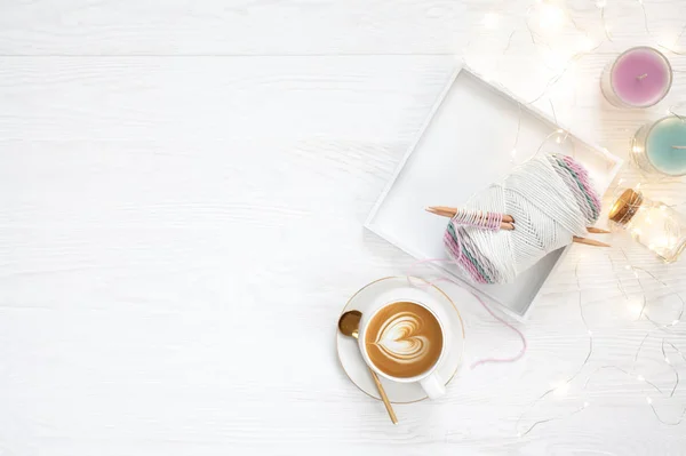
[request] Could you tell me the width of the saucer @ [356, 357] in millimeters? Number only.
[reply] 150
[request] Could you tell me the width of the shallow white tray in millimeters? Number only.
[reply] 221
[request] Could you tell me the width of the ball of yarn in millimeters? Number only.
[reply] 93
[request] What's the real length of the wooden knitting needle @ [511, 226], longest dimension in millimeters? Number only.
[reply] 201
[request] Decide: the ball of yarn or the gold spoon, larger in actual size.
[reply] ball of yarn
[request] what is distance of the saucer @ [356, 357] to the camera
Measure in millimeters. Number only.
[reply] 1143
